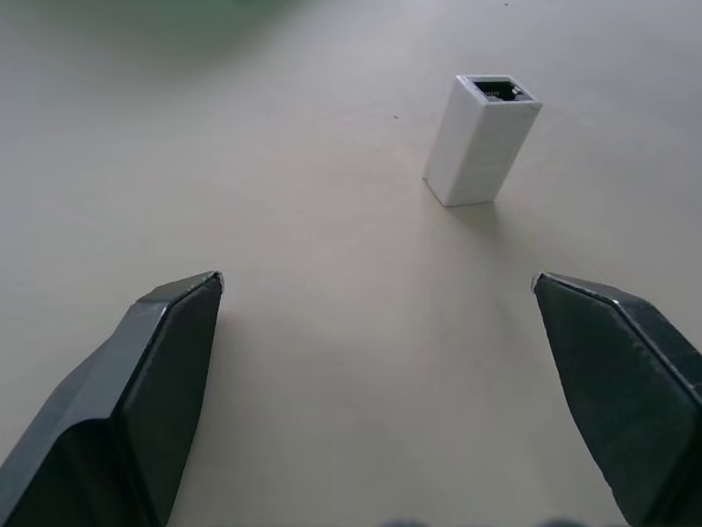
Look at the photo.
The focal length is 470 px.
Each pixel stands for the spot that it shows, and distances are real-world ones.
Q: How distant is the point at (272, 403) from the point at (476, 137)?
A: about 0.086 m
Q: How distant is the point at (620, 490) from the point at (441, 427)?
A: about 0.033 m
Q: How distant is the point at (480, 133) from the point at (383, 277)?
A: about 0.047 m
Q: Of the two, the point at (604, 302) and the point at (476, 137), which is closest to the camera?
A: the point at (604, 302)
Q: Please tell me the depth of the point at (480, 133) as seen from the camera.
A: about 0.125 m
